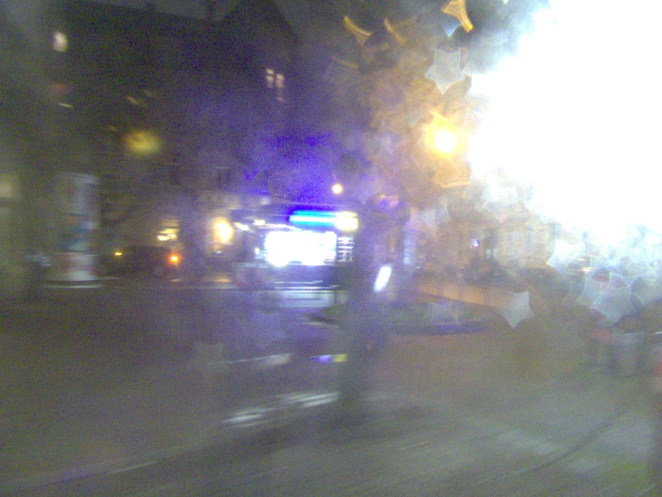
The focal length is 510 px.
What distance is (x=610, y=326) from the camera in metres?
6.50

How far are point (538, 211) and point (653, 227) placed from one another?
30.4ft

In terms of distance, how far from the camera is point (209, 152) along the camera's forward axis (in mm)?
36122

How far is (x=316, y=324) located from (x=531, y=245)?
28.9m

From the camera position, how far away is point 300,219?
19.1m

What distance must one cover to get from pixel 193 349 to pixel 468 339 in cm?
443

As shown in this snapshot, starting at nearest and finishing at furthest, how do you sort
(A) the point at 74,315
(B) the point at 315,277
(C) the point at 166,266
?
1. (A) the point at 74,315
2. (B) the point at 315,277
3. (C) the point at 166,266

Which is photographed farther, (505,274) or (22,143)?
(505,274)

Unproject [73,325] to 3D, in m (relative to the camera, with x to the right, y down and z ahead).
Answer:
(-4.40, 1.27, 9.21)

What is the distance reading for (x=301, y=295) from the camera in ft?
52.9

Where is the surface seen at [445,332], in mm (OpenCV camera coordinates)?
(2080, 1464, 9111)

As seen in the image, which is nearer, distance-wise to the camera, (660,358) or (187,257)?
(660,358)

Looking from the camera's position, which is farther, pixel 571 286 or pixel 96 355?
pixel 571 286

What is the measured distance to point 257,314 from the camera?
11.3 metres

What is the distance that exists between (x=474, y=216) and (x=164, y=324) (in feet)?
120

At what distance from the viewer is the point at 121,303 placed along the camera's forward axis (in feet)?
42.1

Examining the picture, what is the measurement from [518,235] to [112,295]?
96.2ft

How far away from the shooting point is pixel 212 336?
328 inches

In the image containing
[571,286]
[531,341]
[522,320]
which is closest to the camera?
[531,341]

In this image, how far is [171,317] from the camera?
10322mm

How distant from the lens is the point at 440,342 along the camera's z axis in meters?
8.27

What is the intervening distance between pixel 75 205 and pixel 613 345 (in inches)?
678

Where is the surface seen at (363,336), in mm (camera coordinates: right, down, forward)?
(552, 1404, 8467)
